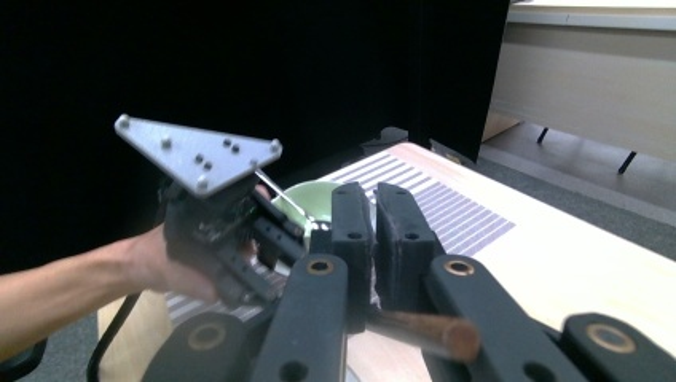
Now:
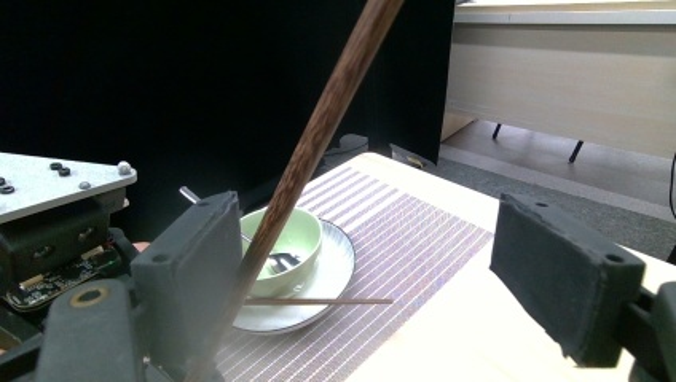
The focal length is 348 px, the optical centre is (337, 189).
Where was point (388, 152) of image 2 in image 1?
[427, 146]
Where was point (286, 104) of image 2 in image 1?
[332, 93]
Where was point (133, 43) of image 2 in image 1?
[200, 29]
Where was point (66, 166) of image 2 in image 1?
moved
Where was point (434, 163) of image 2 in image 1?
[473, 161]
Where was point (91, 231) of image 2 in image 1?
moved
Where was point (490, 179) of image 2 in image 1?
[529, 183]
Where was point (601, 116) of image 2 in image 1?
[658, 127]
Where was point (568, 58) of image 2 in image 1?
[627, 63]
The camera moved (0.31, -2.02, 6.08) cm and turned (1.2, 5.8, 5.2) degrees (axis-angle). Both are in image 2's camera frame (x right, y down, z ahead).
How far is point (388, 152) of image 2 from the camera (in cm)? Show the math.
In image 1: (427, 146)
Lens distortion: small
Corrected for the turn = (427, 146) rotated by (-1.2, -5.8, -5.2) degrees = (386, 148)
Parallax in y = 148 - 152 = -4 px, too small to triangulate
Estimated depth ≈ 181.0 cm
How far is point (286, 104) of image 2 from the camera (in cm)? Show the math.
In image 1: (332, 93)
Lens distortion: small
Corrected for the turn = (332, 93) rotated by (-1.2, -5.8, -5.2) degrees = (288, 103)
Parallax in x = 288 - 286 = 2 px, too small to triangulate
Estimated depth ≈ 150.6 cm
